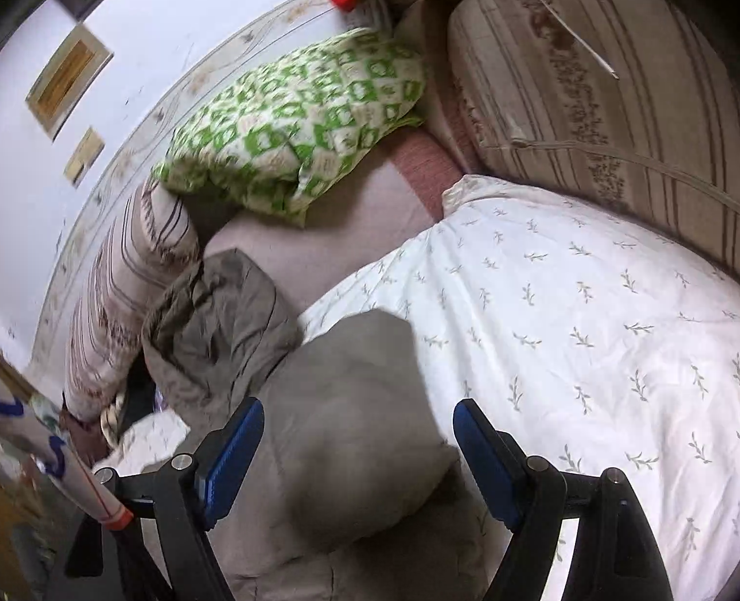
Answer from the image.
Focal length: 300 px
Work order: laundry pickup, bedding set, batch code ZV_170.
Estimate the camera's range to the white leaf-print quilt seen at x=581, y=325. Roughly 20.6 cm from the viewpoint.
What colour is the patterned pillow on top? It is green and white.
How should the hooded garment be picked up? Pinch a fold of fabric and lift slowly.
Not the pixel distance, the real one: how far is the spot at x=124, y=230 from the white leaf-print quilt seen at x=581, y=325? Somewhere around 75.8 cm.
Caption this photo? A gripper reaches toward a hooded garment lying on a bed with cushions behind it.
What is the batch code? The batch code is ZV_170.
